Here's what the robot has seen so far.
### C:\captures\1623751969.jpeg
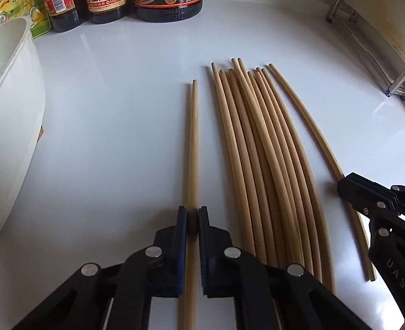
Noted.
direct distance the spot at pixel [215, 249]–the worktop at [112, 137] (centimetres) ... 12
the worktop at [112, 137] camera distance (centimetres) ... 15
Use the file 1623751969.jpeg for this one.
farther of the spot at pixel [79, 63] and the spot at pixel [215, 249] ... spot at pixel [79, 63]
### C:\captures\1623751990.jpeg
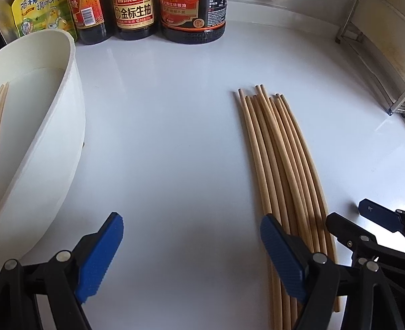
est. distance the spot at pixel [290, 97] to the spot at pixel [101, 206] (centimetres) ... 23
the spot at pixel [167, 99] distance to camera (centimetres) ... 21
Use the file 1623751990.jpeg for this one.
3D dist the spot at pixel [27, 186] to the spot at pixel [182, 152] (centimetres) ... 13
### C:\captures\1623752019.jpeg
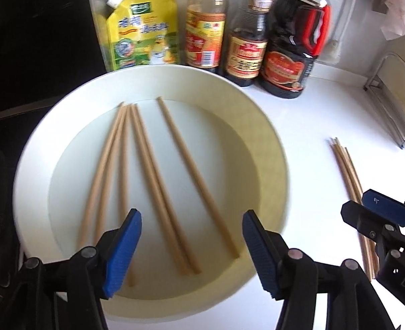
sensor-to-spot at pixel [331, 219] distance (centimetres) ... 24
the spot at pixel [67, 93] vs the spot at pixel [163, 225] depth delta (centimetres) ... 11
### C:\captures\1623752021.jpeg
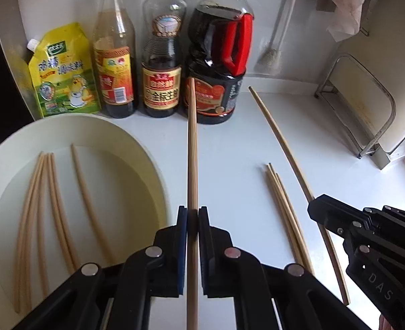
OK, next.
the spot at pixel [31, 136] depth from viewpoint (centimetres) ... 22
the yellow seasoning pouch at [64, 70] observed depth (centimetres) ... 27
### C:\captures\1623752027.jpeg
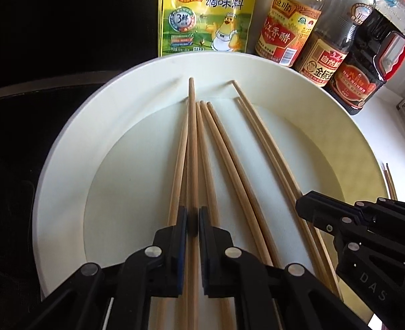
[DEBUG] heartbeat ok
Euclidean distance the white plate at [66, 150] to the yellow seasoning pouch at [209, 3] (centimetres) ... 25
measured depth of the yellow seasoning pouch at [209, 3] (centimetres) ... 21
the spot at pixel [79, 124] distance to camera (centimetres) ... 12
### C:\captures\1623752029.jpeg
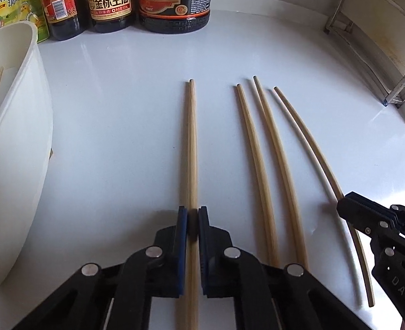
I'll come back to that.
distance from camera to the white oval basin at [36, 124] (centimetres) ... 9
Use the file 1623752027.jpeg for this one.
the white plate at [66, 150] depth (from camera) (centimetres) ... 12
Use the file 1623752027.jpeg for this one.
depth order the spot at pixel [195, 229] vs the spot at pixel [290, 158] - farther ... spot at pixel [290, 158]
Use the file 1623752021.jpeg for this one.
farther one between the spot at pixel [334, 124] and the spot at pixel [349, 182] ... spot at pixel [334, 124]
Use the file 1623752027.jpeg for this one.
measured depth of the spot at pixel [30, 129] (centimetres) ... 19
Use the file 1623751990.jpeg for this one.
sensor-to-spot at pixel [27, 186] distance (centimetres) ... 8
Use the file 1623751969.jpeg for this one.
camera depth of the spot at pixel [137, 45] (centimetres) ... 20
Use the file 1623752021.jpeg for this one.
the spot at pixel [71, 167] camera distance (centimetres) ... 25
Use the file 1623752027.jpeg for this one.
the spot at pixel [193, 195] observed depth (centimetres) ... 15
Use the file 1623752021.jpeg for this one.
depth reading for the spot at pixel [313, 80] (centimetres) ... 46
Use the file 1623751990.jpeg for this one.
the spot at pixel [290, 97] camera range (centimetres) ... 23
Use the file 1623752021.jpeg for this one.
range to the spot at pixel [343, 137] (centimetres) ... 42
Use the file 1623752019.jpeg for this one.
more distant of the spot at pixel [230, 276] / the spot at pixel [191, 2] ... spot at pixel [191, 2]
